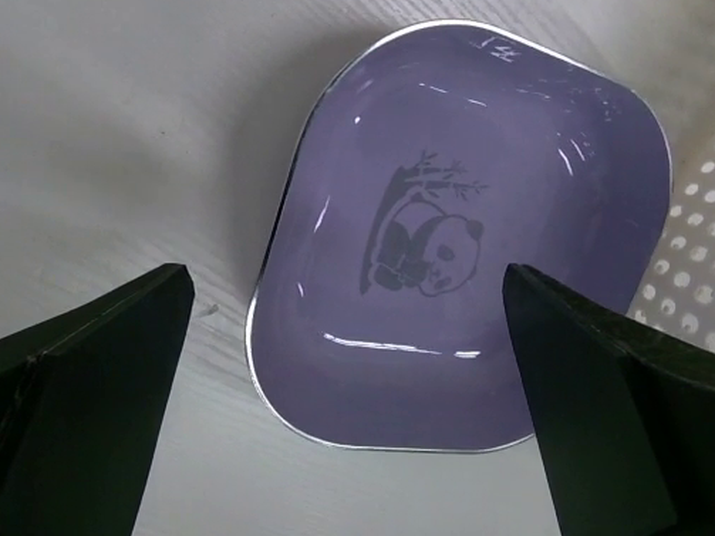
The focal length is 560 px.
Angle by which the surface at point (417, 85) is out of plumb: 56°
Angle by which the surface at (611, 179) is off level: 48°
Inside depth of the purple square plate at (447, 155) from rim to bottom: 1.2 inches
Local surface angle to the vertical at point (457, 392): 32°
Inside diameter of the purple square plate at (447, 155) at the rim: 5.7 inches
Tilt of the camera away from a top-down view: 30°
